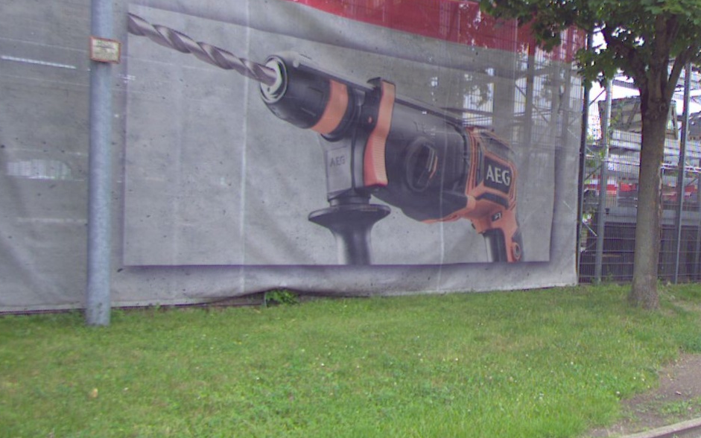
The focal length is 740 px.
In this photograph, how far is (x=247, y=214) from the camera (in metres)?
8.55

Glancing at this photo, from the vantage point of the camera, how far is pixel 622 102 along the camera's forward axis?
37.7 feet

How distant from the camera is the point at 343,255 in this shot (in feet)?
29.8

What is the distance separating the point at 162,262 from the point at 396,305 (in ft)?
8.37

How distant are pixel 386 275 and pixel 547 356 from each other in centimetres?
347

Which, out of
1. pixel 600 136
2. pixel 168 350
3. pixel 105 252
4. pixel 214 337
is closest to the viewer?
pixel 168 350

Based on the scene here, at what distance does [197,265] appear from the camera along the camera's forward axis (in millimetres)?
8330

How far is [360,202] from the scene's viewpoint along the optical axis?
925 centimetres

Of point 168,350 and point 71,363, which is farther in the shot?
point 168,350

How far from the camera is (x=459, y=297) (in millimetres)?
9052

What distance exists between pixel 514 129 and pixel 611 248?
9.06 feet

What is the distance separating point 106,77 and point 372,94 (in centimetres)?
298

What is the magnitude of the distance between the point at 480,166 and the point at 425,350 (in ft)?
14.3

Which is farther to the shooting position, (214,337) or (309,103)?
(309,103)

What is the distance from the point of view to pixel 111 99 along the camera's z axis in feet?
25.8

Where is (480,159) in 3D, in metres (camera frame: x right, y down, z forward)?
(1.79, -0.79, 10.05)

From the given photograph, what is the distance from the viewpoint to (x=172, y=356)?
5973mm

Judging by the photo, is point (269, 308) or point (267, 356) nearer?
point (267, 356)

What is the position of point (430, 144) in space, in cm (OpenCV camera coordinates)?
(106, -94, 963)

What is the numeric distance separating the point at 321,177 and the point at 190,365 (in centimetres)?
375

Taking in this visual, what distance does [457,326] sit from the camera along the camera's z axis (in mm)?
7211

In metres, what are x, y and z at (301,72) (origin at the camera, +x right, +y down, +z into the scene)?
(-0.54, -1.62, 8.83)

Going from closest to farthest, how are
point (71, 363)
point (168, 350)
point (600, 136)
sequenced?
point (71, 363) < point (168, 350) < point (600, 136)
